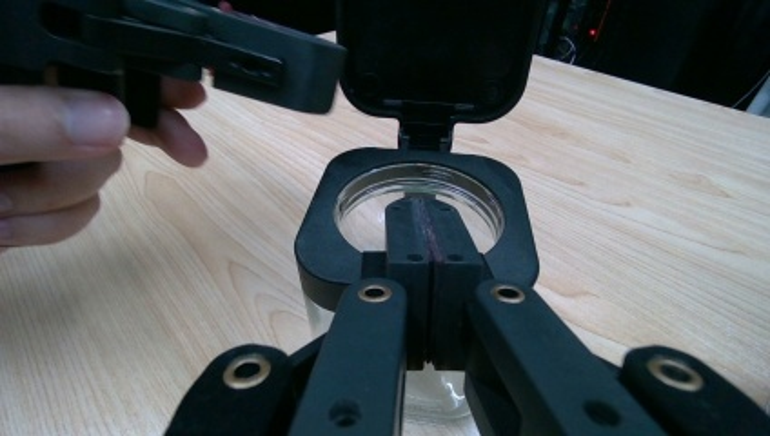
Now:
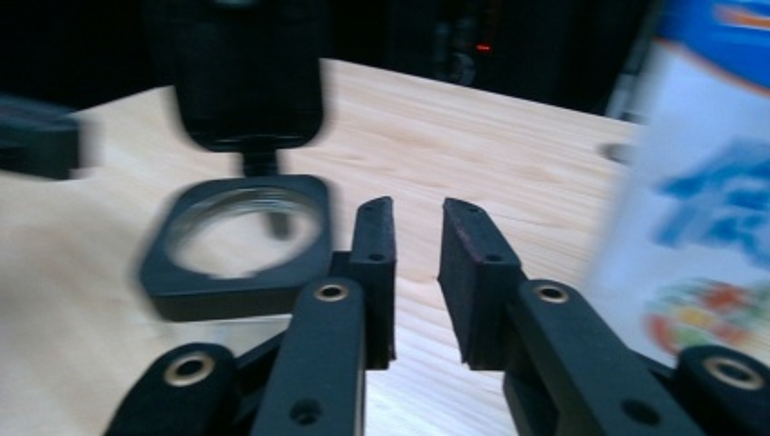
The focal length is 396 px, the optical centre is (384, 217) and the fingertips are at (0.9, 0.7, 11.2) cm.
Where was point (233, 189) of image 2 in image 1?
[398, 162]
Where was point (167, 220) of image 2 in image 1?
[332, 189]
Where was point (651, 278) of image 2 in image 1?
out of view
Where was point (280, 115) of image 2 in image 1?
[464, 81]
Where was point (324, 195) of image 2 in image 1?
[507, 184]
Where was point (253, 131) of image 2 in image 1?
[430, 98]
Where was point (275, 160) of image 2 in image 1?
[450, 135]
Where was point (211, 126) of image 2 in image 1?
[378, 86]
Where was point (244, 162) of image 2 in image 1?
[403, 132]
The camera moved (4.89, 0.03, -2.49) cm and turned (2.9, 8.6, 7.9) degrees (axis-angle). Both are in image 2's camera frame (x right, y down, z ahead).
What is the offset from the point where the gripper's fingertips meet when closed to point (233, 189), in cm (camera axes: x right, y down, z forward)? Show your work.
In image 1: (398, 162)
Lens distortion: small
Without the rotation = (398, 162) rotated by (-2.9, -8.6, -7.9) degrees = (332, 185)
Shift in x = 332 - 233 = 99 px
Pixels from centre = 332 - 384 = -52 px
Depth = (focal length * move right - pixels from centre * move ahead) / shift = (396 * 4.89 - (-52) * (-2.49)) / 99 = (1936.44 - 129.48) / 99 = 1806.96 / 99 = 18.3 cm
Right of the camera = (x - centre x) * depth / focal length = (233 - 384) * 18.3 / 396 = -7.0 cm
Down from the camera = (y - centre y) * depth / focal length = (189 - 217) * 18.3 / 396 = -1.3 cm
Offset = (right, down, depth) - fingertips = (-7.0, -1.3, 18.3) - (0.9, 0.7, 11.2) = (-7.9, -2.0, 7.1) cm
Would closing now pinch that exact spot? no
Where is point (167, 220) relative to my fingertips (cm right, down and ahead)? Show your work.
In image 1: (332, 189)
Lens distortion: small
Without the rotation = (332, 189) rotated by (-2.9, -8.6, -7.9) degrees = (268, 220)
Shift in x = 268 - 167 = 101 px
Pixels from centre = 268 - 384 = -116 px
Depth = (focal length * move right - pixels from centre * move ahead) / shift = (396 * 4.89 - (-116) * (-2.49)) / 101 = (1936.44 - 288.84) / 101 = 1647.6 / 101 = 16.3 cm
Right of the camera = (x - centre x) * depth / focal length = (167 - 384) * 16.3 / 396 = -8.9 cm
Down from the camera = (y - centre y) * depth / focal length = (220 - 217) * 16.3 / 396 = 0.1 cm
Offset = (right, down, depth) - fingertips = (-8.9, 0.1, 16.3) - (0.9, 0.7, 11.2) = (-9.8, -0.6, 5.1) cm
Would closing now pinch that exact spot? no
